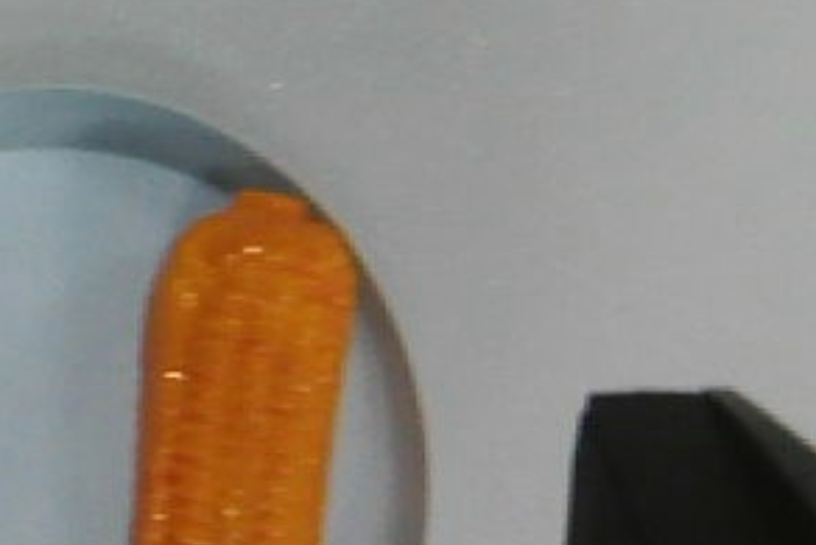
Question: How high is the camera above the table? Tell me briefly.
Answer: It's 0.331 m up.

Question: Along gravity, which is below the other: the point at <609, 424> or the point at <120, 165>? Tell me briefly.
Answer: It's the point at <120, 165>.

